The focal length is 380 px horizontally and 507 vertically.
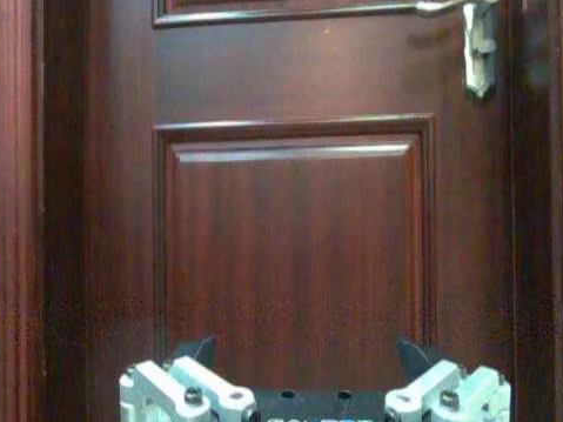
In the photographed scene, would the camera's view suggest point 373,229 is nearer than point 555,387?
No

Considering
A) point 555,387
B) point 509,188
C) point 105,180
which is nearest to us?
point 555,387

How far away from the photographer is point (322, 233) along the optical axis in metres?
0.590

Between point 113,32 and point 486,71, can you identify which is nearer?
point 486,71

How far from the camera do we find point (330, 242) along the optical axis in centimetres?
58.9

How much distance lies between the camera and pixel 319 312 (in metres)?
0.587

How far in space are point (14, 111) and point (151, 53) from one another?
0.201m

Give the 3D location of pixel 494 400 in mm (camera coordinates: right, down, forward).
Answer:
(83, 55, 145)

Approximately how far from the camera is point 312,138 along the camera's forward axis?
1.955 ft

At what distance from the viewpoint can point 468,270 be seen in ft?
1.864

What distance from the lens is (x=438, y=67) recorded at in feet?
1.911

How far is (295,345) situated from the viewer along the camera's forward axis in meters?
0.588

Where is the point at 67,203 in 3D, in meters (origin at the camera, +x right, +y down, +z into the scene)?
(-0.317, -0.008, 0.575)

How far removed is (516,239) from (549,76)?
17.4 centimetres

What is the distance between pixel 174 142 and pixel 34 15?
0.729 ft

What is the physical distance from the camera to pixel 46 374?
528 millimetres

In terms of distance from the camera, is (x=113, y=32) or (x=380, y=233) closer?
(x=380, y=233)

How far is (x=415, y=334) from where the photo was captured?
1.884ft

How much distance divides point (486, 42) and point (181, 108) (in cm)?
46.7

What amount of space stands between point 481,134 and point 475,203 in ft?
0.261

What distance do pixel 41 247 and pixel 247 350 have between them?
0.309 metres

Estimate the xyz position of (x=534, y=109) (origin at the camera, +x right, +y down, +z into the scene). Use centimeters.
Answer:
(34.6, -10.3, 51.3)

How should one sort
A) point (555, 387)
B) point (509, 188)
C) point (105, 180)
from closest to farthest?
point (555, 387), point (509, 188), point (105, 180)
